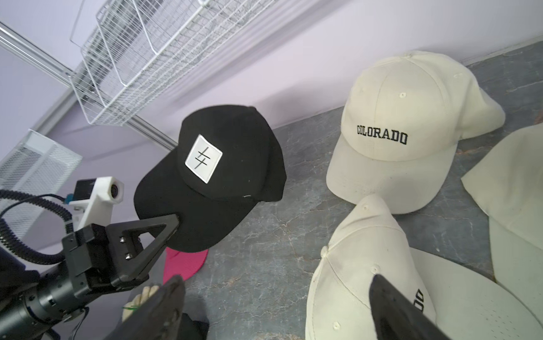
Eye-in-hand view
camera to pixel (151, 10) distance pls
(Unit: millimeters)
408

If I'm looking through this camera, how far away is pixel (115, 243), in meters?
0.243

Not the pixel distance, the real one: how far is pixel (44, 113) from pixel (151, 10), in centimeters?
45.7

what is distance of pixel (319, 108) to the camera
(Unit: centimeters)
49.6

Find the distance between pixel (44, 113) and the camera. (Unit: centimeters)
58.9

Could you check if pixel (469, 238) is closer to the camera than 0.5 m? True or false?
true

